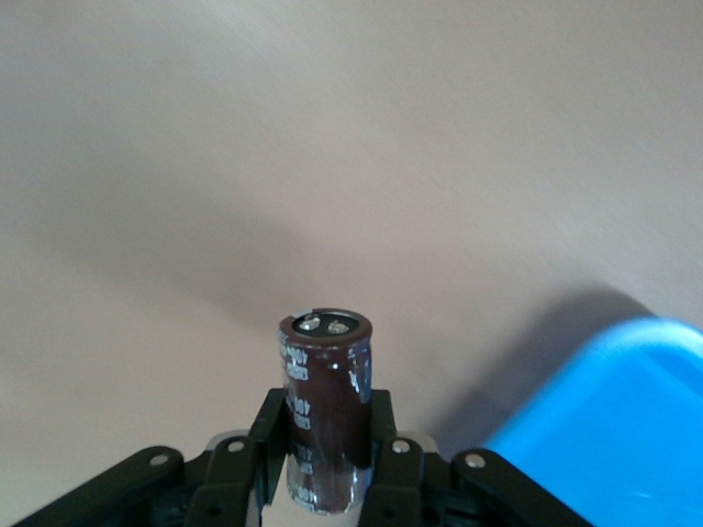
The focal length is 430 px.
Prompt: Quick one: depth of the dark brown can-shaped capacitor in cm? Tell me briefly.
Response: Somewhere near 13.2 cm.

